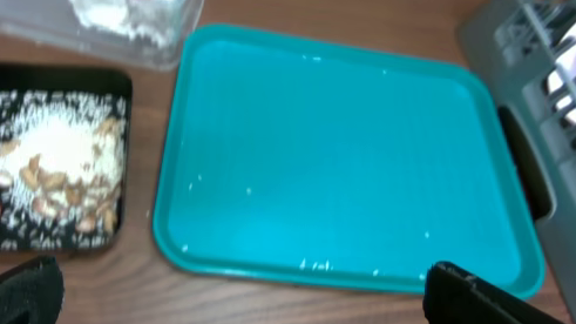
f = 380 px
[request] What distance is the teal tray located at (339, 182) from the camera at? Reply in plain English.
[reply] Close to 0.419 m.
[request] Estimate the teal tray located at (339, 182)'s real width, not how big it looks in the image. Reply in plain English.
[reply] Around 0.414 m across.
